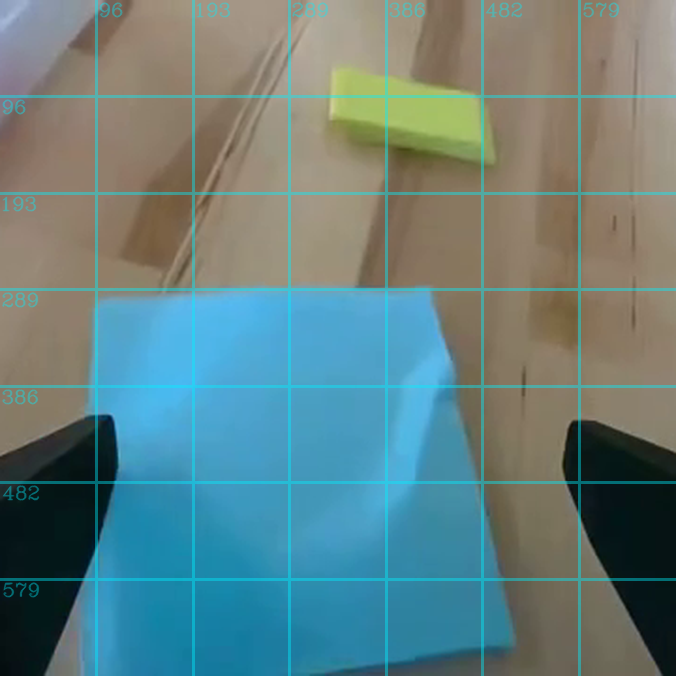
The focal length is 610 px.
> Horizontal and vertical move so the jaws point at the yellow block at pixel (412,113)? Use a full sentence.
Lining the jaws up with the yellow block at pixel (412,113) requires a translation of 2.2 centimeters to the right and 5.8 centimeters up.
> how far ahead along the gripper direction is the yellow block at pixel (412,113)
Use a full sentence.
Moving straight along its axis, the tool tip reaches the level of the yellow block at pixel (412,113) after 9.1 centimeters.
